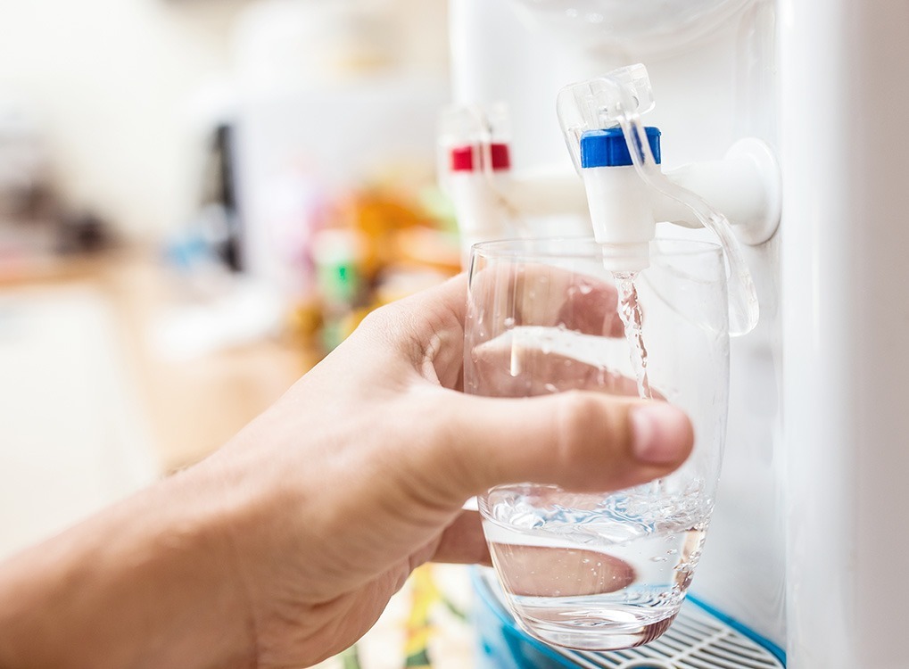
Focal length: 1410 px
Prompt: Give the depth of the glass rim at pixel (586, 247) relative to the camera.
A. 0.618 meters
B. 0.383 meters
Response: B

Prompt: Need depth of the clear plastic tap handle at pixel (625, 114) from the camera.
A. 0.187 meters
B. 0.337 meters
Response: B

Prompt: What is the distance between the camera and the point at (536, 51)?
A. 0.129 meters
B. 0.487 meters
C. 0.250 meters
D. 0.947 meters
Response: B

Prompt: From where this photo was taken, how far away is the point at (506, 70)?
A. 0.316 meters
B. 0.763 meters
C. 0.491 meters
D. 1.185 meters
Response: C

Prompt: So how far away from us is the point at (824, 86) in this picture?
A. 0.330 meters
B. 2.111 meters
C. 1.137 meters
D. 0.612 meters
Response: A

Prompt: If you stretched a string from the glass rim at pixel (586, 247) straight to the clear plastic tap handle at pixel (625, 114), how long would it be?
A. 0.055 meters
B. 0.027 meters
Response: A

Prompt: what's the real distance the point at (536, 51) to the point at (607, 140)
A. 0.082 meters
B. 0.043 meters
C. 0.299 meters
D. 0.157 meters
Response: D

